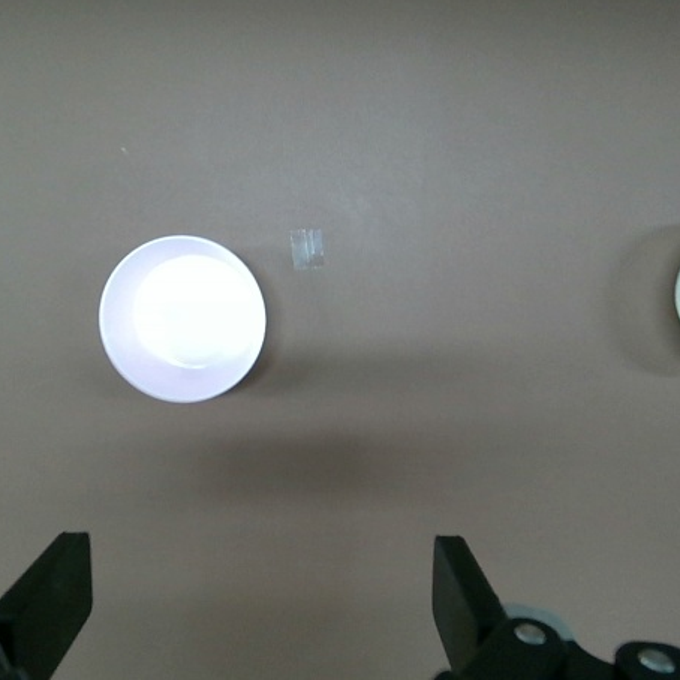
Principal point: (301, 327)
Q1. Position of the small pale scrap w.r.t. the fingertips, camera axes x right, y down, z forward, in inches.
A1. (0.5, -5.1, 11.1)

